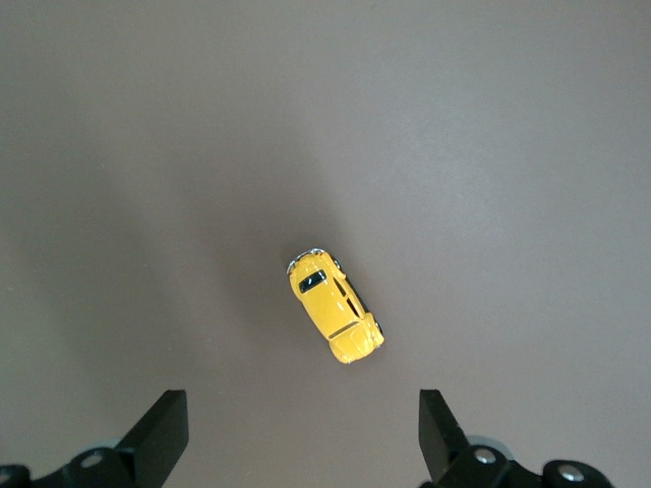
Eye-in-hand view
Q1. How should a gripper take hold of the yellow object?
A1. Gently, by its two long sides

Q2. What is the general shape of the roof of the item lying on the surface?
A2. Rounded and smoothly curved

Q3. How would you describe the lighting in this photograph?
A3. The lighting is somewhat dim and uneven, with soft shadows on the surface.

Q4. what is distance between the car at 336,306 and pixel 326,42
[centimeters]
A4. 22.3 cm

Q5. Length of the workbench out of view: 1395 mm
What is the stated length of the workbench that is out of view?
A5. 1395 mm

